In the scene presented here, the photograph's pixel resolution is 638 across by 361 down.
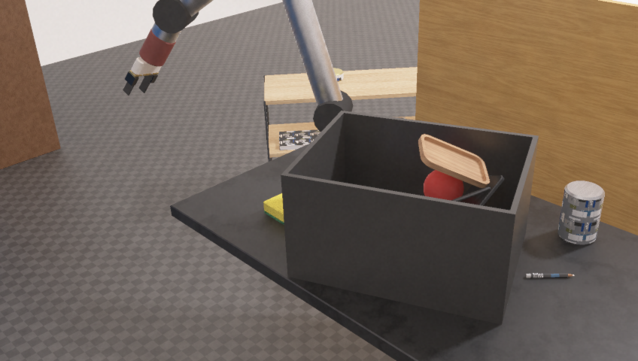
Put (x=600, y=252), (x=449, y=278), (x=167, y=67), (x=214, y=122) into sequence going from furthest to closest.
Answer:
(x=167, y=67), (x=214, y=122), (x=600, y=252), (x=449, y=278)

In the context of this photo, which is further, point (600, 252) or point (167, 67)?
point (167, 67)

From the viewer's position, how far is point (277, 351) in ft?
8.050

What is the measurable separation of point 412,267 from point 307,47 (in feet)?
2.021

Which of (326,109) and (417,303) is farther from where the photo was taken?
(326,109)

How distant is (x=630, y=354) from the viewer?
1.084m

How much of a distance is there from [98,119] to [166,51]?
2.926 metres

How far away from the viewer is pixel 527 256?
52.24 inches

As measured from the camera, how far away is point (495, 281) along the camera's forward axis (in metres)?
1.121

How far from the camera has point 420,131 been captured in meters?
1.372

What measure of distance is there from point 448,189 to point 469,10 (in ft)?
2.519

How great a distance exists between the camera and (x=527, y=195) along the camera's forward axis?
1266mm

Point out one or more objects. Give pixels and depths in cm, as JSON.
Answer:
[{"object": "tray", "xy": [453, 161], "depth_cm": 127.7}, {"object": "pencil", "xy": [548, 275], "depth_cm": 126.0}]

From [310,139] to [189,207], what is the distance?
1.352 m

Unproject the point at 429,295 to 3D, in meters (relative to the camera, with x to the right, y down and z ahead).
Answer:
(0.192, 0.201, 1.187)

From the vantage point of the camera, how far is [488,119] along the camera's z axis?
1924 mm

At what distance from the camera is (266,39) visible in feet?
18.926

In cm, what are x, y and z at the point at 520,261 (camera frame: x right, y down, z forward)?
(38.8, 15.6, 131.3)
